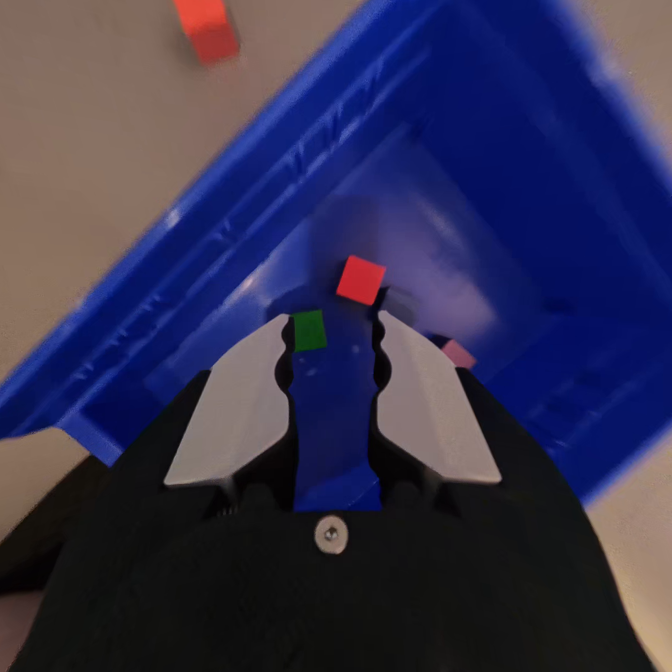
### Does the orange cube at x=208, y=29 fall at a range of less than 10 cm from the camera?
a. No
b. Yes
a

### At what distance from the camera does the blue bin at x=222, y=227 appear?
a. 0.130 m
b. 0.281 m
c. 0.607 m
a

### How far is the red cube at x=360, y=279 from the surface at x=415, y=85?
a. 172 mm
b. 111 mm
b

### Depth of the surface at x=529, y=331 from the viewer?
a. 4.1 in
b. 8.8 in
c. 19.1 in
b

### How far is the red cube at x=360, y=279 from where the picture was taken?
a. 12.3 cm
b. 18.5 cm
b

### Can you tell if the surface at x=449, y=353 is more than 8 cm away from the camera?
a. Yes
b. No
a

